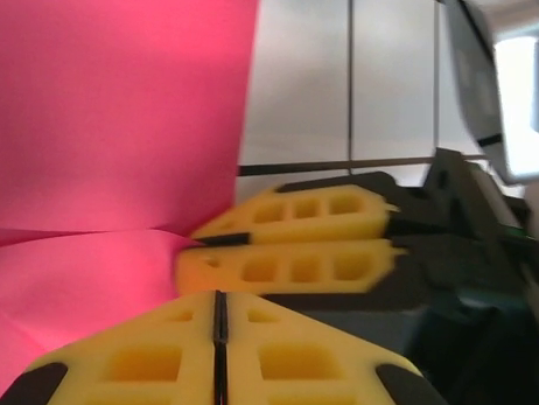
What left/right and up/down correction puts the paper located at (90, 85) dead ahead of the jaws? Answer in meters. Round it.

0.04 m left and 0.03 m up

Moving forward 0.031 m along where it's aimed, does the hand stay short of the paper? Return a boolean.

True

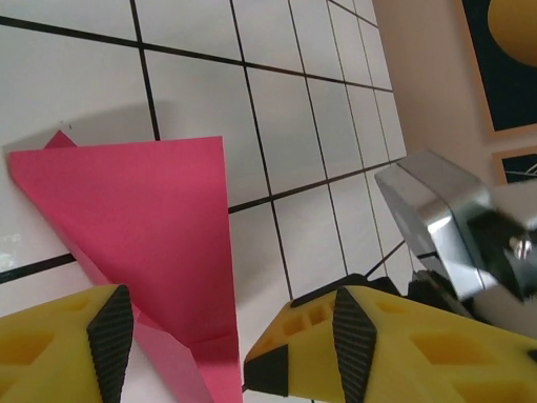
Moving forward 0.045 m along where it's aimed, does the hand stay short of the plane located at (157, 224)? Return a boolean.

True

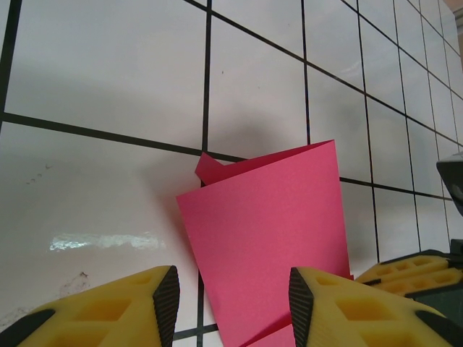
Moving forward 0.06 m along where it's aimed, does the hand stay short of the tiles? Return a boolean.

True

